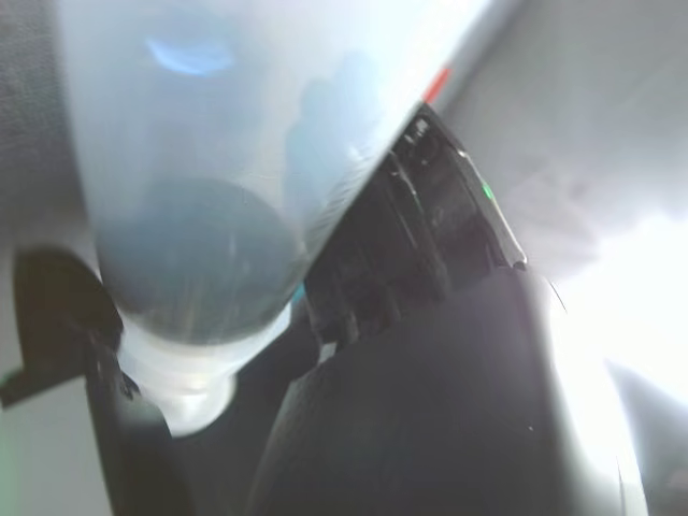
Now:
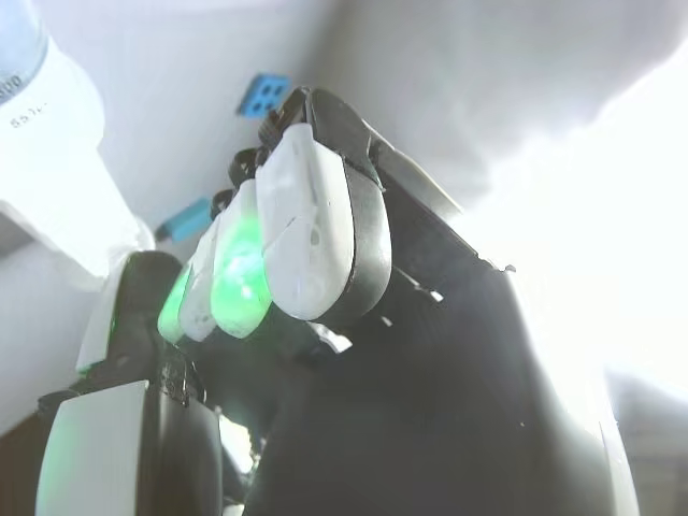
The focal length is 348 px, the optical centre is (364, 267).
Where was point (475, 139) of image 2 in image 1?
[584, 214]
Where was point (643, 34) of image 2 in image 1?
out of view
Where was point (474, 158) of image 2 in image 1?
[581, 231]
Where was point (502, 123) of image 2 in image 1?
[616, 201]
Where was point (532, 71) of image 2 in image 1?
[655, 155]
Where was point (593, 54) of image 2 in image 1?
out of view
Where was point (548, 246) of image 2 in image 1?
[660, 317]
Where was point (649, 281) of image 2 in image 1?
out of view
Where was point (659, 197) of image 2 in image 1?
out of view
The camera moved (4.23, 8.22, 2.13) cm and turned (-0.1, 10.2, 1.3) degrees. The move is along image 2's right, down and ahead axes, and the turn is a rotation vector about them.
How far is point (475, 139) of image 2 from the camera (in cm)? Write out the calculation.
In image 1: (584, 214)
Lens distortion: small
Corrected for the turn = (584, 214) rotated by (0.1, -10.2, -1.3) degrees = (504, 214)
Shift in y = 214 - 139 = 75 px
Pixels from centre = 214 - 267 = -53 px
Depth = (focal length · move down - pixels from centre · move ahead) / shift = (348 · 8.22 - (-53) · 2.13) / 75 = (2860.56 - (-112.89)) / 75 = 2973.45 / 75 = 39.6 cm
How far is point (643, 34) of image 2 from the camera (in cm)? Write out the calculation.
In image 1: out of view, so can't triangulate
Estimated depth ≈ 29.8 cm
